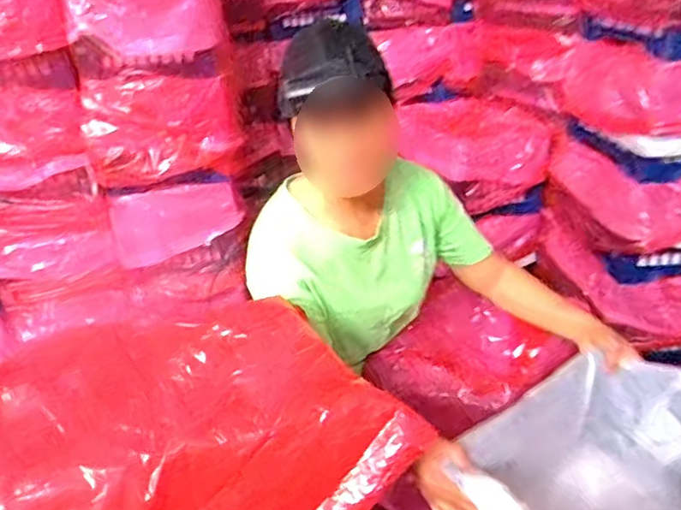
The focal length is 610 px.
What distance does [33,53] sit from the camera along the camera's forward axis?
3.840ft

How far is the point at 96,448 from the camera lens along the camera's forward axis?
0.635 m

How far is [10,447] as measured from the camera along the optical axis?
62.8 cm

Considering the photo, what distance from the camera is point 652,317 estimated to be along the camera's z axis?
144.3 cm

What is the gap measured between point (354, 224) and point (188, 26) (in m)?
0.585

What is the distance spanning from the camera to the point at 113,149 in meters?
1.272

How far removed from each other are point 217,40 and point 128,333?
728 mm

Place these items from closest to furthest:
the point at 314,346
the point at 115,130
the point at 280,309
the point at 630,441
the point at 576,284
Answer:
the point at 314,346
the point at 280,309
the point at 630,441
the point at 115,130
the point at 576,284

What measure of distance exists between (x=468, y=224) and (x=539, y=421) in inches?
14.81

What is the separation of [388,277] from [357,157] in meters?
0.261

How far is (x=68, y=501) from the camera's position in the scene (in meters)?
0.589

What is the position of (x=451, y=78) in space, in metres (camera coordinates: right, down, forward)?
(0.340, -0.544, 1.941)

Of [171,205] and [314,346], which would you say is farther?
[171,205]

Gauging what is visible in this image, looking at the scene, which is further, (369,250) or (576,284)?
(576,284)

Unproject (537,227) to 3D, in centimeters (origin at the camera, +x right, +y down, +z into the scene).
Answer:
(56.1, -7.5, 177.1)

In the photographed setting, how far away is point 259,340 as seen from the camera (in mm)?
816

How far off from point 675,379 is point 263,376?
63.8 centimetres

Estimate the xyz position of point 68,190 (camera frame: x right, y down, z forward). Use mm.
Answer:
(-597, -140, 1314)

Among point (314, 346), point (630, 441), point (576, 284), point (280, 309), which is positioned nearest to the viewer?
point (314, 346)

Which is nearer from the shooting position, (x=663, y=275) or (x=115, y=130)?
(x=115, y=130)

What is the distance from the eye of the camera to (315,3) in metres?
1.756

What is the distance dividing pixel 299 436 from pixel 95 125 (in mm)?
872

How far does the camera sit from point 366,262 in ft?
3.408
